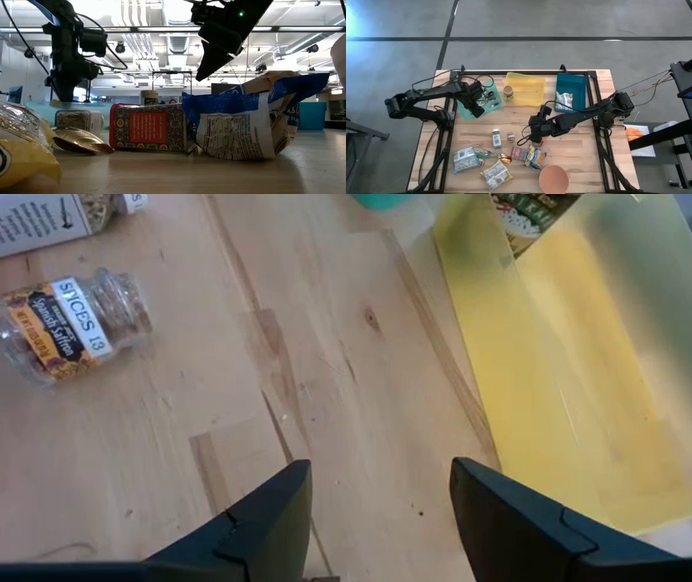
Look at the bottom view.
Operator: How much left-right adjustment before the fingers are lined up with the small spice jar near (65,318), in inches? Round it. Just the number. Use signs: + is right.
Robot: -5
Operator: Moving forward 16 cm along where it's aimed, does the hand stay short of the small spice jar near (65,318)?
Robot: no
